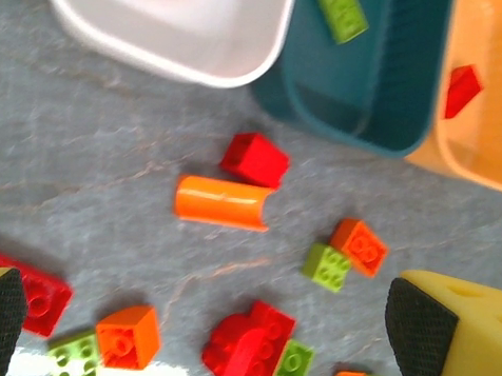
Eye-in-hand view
Suppose the image were accidentally flipped horizontally. Would the small orange block located at (360, 246) then show up to the right or left of the orange cube located at (128, 336)?
left
If a scanner bar swept this photo starting at its right side, which would it pass over sooner, the small orange block located at (360, 246) or the small red block located at (253, 158)?
the small orange block
Discarding the one that sits lower in the picture, which of the small red block located at (253, 158) or the red brick located at (462, 90) is kept?
the red brick
In a left-right flipped copy of this picture, which side would the red brick located at (462, 90) be on relative to the green block located at (327, 268), left or right?
left
Would sliding the green block located at (327, 268) a little leftward in the image bring it nearer to the orange cube located at (128, 336)?
yes
Is the red brick located at (462, 90) lost if only the right half of the frame is kept?
no
